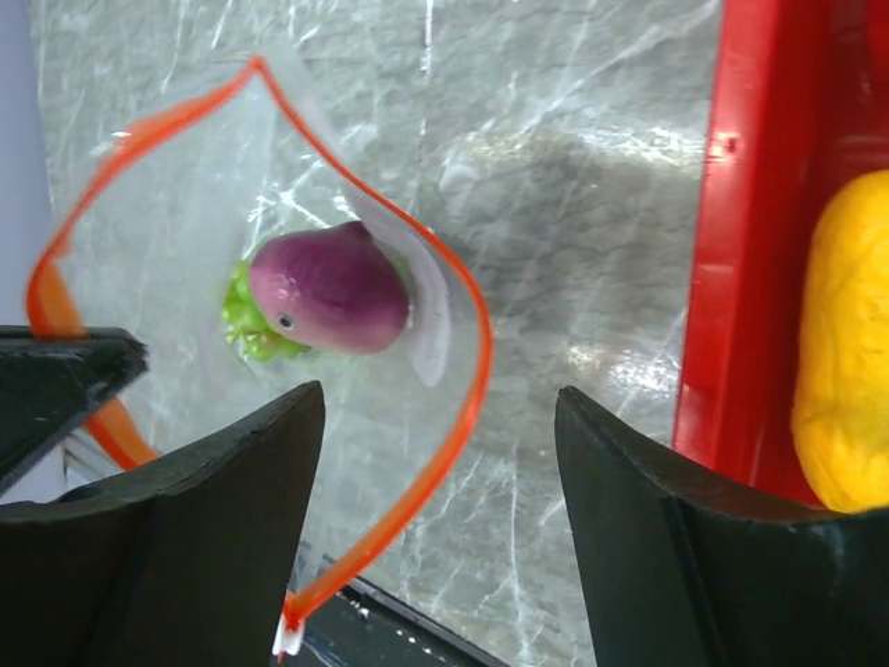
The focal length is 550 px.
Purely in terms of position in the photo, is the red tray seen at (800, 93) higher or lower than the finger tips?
Higher.
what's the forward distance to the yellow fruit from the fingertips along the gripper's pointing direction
10 mm.
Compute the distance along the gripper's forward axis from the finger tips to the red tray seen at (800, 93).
89 mm.
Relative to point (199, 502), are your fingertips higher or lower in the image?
Higher.
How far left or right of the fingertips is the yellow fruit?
Right by 126 mm.
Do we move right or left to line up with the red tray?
Right.
